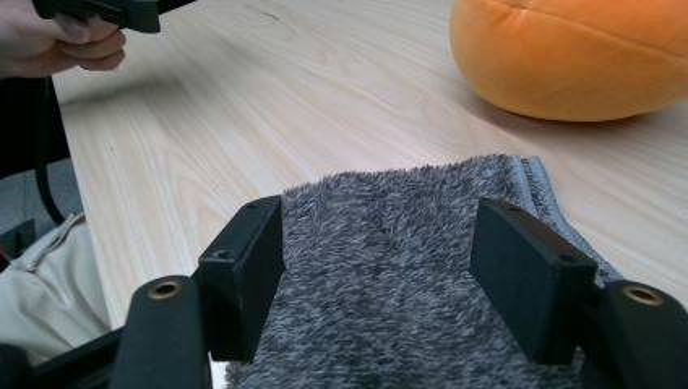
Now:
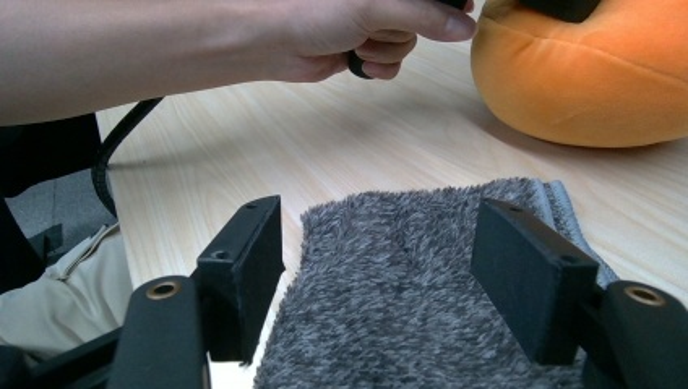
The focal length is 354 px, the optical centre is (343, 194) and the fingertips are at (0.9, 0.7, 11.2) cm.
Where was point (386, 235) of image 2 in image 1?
[362, 216]
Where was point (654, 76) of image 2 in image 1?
[638, 49]
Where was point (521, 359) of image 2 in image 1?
[499, 335]
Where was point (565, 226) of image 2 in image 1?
[543, 201]
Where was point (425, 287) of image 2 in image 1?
[403, 268]
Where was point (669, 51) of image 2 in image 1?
[654, 21]
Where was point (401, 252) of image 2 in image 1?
[378, 232]
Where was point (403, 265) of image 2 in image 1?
[380, 245]
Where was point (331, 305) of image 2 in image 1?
[306, 289]
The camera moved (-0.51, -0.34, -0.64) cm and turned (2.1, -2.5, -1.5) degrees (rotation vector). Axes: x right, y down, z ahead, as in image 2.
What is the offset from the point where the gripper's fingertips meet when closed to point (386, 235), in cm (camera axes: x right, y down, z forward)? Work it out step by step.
Match in image 1: (362, 216)
Lens distortion: small
Without the rotation = (362, 216) rotated by (-2.1, 2.5, 1.5) degrees = (377, 230)
Shift in x = 377 - 386 = -9 px, too small to triangulate
Estimated depth ≈ 18.3 cm
Right of the camera = (x - centre x) * depth / focal length = (386 - 343) * 18.3 / 354 = 2.2 cm
Down from the camera = (y - centre y) * depth / focal length = (235 - 194) * 18.3 / 354 = 2.1 cm
From the fingertips = (right, down, depth) - fingertips = (2.2, 2.1, 18.3) - (0.9, 0.7, 11.2) = (1.3, 1.4, 7.1) cm
Between the fingers? no
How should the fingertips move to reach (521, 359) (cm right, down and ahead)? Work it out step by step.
Match in image 1: (499, 335)
Lens distortion: small
Without the rotation = (499, 335) rotated by (-2.1, 2.5, 1.5) degrees = (516, 358)
Shift in x = 516 - 521 = -5 px, too small to triangulate
Estimated depth ≈ 13.2 cm
Right of the camera = (x - centre x) * depth / focal length = (521 - 343) * 13.2 / 354 = 6.6 cm
Down from the camera = (y - centre y) * depth / focal length = (359 - 194) * 13.2 / 354 = 6.2 cm
From the fingertips = (right, down, depth) - fingertips = (6.6, 6.2, 13.2) - (0.9, 0.7, 11.2) = (5.7, 5.5, 2.0) cm
Between the fingers? no
